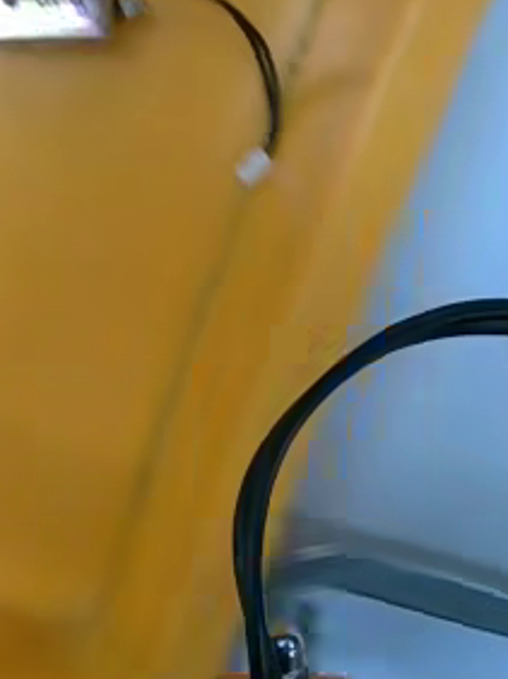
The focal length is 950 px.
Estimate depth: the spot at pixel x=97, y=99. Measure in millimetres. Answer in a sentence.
From the viewpoint of this photo, the spot at pixel x=97, y=99 is 244 millimetres away.
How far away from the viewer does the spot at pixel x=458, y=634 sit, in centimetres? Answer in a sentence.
The camera is separated from the spot at pixel x=458, y=634 by 30.1 centimetres.
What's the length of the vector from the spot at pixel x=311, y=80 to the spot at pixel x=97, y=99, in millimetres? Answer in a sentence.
A string stretched from the spot at pixel x=311, y=80 to the spot at pixel x=97, y=99 would measure 55 millimetres.
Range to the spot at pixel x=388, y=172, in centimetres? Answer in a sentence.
The estimated depth of the spot at pixel x=388, y=172 from the camera is 19.6 centimetres.
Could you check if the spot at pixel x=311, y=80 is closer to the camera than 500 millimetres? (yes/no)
Yes
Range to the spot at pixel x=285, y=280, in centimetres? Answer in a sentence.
The spot at pixel x=285, y=280 is at a depth of 20.5 centimetres.
